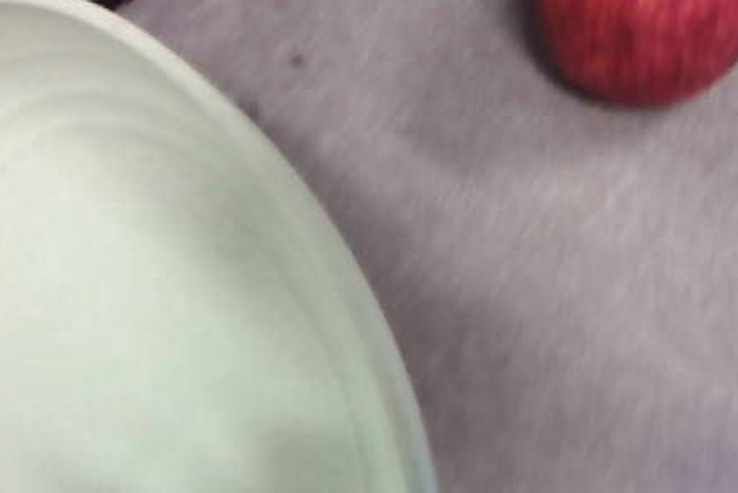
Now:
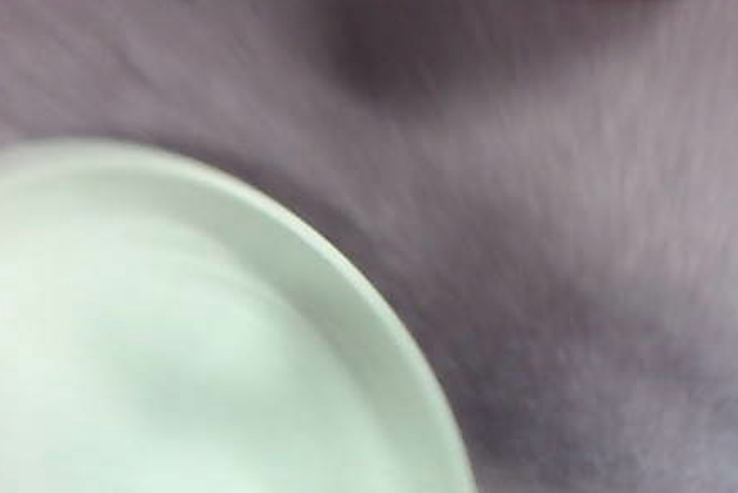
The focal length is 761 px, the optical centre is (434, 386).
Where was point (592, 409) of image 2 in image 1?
[582, 402]
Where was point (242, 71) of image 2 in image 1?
[336, 129]
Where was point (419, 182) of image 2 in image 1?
[464, 222]
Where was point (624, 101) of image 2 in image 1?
[622, 184]
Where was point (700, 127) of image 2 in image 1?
[675, 207]
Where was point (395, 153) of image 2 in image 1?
[448, 200]
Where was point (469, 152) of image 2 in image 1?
[505, 205]
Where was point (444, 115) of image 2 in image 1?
[489, 177]
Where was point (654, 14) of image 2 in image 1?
[647, 128]
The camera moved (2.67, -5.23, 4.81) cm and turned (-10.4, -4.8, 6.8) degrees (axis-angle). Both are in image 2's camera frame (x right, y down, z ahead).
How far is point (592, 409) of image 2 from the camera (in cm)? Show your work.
In image 1: (582, 402)
Lens distortion: small
Corrected for the turn = (582, 402) rotated by (10.4, 4.8, -6.8) degrees = (645, 240)
Disparity in y = 240 - 409 = -169 px
Pixels from centre = 240 - 386 = -146 px
Depth = (focal length × move down - pixels from centre × move ahead) / disparity = (761 × (-5.23) - (-146) × 4.81) / (-169) = (-3980.03 - (-702.26)) / (-169) = -3277.77 / (-169) = 19.4 cm
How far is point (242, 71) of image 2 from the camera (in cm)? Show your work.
In image 1: (336, 129)
Lens distortion: small
Corrected for the turn = (336, 129) rotated by (10.4, 4.8, -6.8) degrees = (355, -22)
Disparity in x = 355 - 242 = 113 px
Pixels from centre = 355 - 434 = -79 px
Depth = (focal length × move right - pixels from centre × move ahead) / disparity = (761 × 2.67 - (-79) × 4.81) / 113 = (2031.87 - (-379.99)) / 113 = 2411.86 / 113 = 21.3 cm
